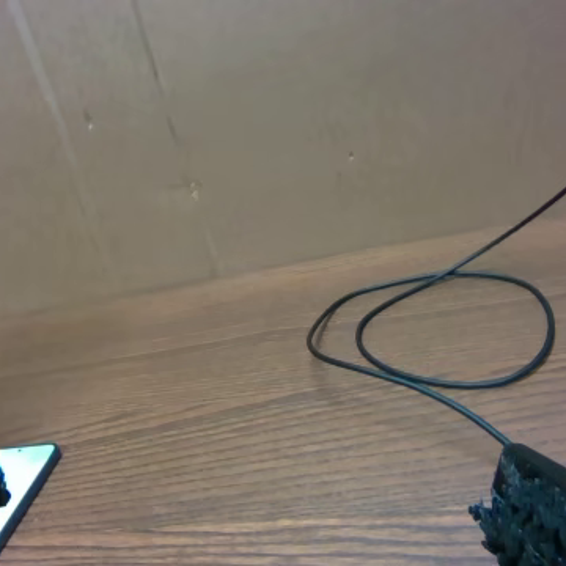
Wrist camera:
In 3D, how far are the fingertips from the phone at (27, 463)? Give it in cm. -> It's 37.4 centimetres.
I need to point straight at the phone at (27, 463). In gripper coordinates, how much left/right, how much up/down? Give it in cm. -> The gripper should go 17.8 centimetres to the left and 23.0 centimetres down.
